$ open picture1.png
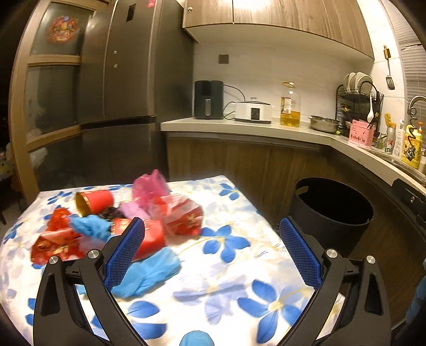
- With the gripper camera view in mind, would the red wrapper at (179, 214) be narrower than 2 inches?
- No.
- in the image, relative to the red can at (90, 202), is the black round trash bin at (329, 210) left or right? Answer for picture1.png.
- Right.
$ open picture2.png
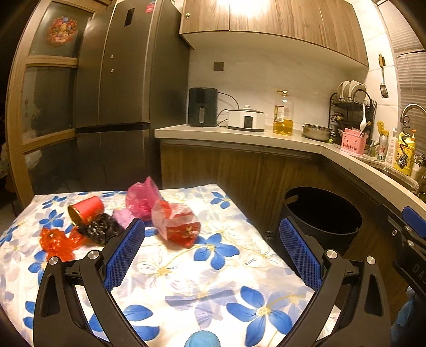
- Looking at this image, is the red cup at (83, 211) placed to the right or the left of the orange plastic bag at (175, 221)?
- Left.
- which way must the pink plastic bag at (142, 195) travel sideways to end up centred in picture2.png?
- Right.
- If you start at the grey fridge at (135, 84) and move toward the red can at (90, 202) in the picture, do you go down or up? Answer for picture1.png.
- Down.
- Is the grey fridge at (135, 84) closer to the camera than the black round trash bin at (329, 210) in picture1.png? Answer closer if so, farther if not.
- Farther.
